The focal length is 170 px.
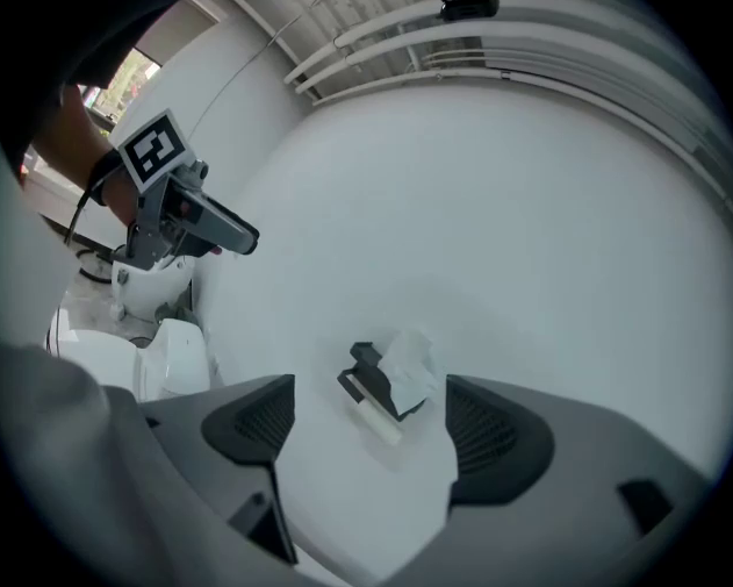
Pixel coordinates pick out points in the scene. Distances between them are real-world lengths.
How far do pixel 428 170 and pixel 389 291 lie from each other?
1.346 ft

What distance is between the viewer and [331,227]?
0.586 metres

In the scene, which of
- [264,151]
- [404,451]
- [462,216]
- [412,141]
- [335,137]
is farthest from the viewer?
[264,151]

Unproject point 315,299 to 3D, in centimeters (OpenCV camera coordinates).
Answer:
(-15.8, 1.8, 52.9)

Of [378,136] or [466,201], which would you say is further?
[378,136]

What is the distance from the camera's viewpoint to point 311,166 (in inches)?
32.45

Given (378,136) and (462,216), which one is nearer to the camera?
(462,216)

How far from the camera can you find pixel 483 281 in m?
0.328

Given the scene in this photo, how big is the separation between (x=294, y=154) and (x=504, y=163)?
1335mm

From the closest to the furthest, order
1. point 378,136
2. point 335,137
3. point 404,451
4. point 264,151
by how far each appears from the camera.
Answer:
point 404,451
point 378,136
point 335,137
point 264,151

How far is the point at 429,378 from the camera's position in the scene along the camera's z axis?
0.311 meters

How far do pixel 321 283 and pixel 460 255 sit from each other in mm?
398

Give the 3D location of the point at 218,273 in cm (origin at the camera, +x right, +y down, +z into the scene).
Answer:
(-106.1, -13.8, 104.7)

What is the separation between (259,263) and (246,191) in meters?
1.165

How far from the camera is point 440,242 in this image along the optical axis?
15.49 inches

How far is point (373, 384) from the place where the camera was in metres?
0.375

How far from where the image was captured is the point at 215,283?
3.404ft

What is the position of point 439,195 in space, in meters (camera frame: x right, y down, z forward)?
(0.203, -0.272, 0.427)

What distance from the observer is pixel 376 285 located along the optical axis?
1.458 ft

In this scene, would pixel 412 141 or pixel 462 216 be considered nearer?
pixel 462 216

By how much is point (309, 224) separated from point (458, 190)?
1.766 feet

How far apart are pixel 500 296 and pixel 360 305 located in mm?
322

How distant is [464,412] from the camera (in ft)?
0.205
